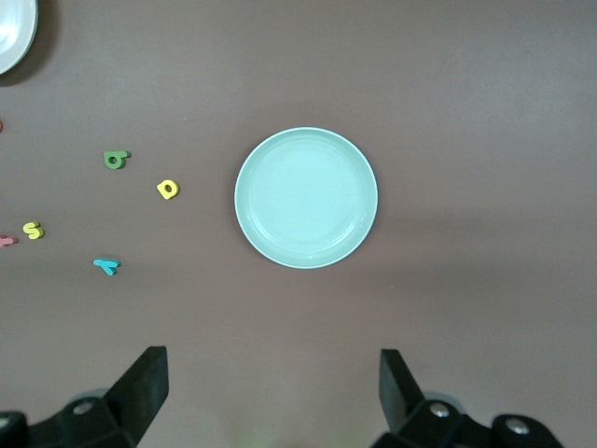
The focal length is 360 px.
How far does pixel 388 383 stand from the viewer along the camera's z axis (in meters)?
0.133

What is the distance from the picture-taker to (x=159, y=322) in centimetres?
57.4

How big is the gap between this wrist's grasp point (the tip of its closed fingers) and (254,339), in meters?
0.441

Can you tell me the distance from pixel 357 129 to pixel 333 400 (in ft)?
1.466

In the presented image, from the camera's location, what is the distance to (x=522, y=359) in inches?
23.31

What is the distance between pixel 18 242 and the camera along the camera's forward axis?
0.539m

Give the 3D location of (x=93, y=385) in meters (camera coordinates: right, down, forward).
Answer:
(-0.349, 0.271, 0.603)

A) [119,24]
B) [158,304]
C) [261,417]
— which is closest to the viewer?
[119,24]

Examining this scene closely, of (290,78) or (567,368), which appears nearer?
(290,78)

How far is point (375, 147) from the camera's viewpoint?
20.01 inches

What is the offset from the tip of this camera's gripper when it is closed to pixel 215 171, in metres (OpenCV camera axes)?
(-0.112, -0.137, 0.352)

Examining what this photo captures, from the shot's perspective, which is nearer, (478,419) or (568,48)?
(568,48)

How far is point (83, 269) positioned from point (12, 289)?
4.74 inches

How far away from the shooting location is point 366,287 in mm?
558

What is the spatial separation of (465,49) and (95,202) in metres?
0.559

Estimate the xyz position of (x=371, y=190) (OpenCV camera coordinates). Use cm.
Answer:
(9.8, -4.8, 50.2)

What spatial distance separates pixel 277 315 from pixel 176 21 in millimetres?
439

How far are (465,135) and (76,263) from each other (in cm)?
60.4

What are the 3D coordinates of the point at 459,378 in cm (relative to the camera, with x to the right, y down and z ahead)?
(26.6, 25.7, 60.1)

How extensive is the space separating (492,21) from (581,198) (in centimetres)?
28.6

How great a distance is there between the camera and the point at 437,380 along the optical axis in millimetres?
601

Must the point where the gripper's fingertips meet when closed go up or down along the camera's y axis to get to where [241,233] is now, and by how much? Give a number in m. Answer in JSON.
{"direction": "up", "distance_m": 0.047}

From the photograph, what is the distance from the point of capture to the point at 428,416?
10.1 centimetres

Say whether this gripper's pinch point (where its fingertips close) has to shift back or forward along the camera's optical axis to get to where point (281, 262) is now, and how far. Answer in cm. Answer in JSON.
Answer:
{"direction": "forward", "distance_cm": 36.0}

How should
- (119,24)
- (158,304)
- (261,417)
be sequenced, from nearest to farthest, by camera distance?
(119,24) → (158,304) → (261,417)

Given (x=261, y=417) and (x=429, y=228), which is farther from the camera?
(x=261, y=417)

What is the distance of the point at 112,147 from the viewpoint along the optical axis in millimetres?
506
